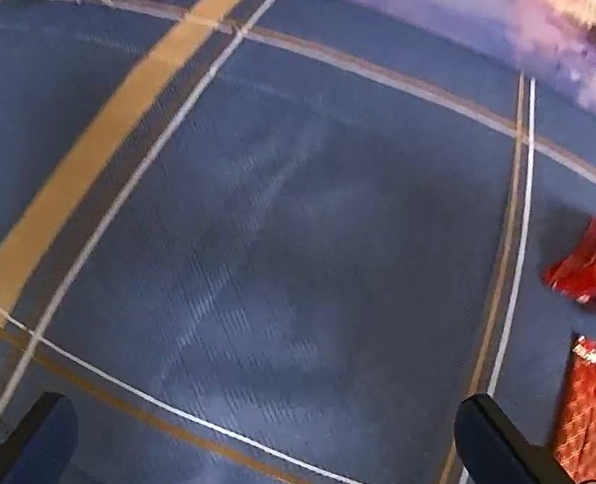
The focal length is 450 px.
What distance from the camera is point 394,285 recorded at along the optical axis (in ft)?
0.67

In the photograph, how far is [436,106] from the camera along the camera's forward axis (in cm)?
25.9

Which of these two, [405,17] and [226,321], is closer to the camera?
[226,321]

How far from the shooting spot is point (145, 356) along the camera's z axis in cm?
17.5

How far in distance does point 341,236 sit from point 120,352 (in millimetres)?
113

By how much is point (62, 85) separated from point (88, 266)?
0.425 ft

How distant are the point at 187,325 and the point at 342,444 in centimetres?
8.2

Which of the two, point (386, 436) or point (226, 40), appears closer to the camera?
point (386, 436)

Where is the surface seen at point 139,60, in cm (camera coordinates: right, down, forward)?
(-9.7, -11.5, 25.2)

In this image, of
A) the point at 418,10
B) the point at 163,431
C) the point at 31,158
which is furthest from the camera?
the point at 418,10

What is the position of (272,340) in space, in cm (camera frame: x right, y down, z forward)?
(-1.1, 4.1, 18.5)

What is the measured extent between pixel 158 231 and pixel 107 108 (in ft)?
0.29

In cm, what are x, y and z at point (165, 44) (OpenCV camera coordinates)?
(-8.3, -12.8, 26.0)

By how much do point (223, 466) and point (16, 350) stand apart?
0.11m

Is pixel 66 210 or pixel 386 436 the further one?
pixel 66 210

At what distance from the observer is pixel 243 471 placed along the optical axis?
0.16 metres

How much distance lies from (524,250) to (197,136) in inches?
7.27

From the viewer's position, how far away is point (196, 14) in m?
0.28

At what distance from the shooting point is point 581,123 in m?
0.28

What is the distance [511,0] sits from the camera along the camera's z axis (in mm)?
252

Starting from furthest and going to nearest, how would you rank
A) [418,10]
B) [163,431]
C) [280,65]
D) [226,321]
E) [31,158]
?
[418,10]
[280,65]
[31,158]
[226,321]
[163,431]

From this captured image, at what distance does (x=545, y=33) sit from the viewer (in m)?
0.26

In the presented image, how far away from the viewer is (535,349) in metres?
0.20
